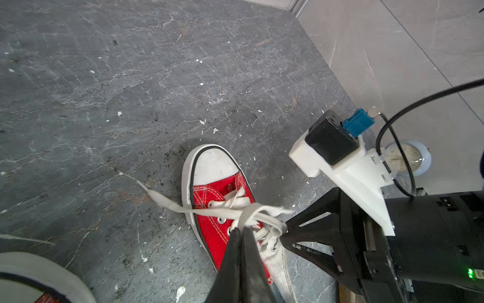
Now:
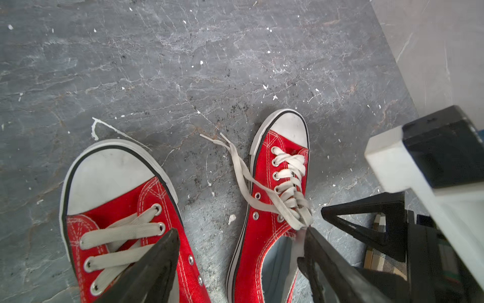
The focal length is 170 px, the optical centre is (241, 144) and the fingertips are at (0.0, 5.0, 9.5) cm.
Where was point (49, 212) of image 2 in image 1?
out of view
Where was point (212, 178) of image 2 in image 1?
[148, 250]
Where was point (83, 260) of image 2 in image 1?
out of view
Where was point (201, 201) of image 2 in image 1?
[136, 287]
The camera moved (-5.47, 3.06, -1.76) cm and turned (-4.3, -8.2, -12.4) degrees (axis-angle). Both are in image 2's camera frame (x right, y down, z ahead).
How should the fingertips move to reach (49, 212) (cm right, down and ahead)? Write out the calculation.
In image 1: out of view, so can't triangulate
Depth ≈ 15.7 cm
Right of the camera ≈ -17.9 cm
Down from the camera ≈ 5.9 cm
From the fingertips = (right, down, depth) − fingertips = (-17.9, 5.9, 15.7) − (0.0, 5.0, 9.5) = (-17.9, 0.9, 6.2) cm
Between the fingers? no
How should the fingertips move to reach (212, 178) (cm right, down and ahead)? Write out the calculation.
In image 1: (148, 250)
Lens distortion: small
Without the rotation = (148, 250) rotated by (4.3, 8.2, 12.4) degrees = (163, 209)
Shift in x = 163 − 212 = -49 px
Pixels from centre = 163 − 241 = -78 px
Depth = (focal length × move right − pixels from centre × move ahead) / shift = (170 × (-5.47) − (-78) × (-1.76)) / (-49) = (-929.9 − 137.28) / (-49) = -1067.18 / (-49) = 21.8 cm
Right of the camera ≈ -3.8 cm
Down from the camera ≈ 4.1 cm
From the fingertips = (right, down, depth) − fingertips = (-3.8, 4.1, 21.8) − (0.0, 5.0, 9.5) = (-3.8, -0.9, 12.3) cm
Between the fingers? no
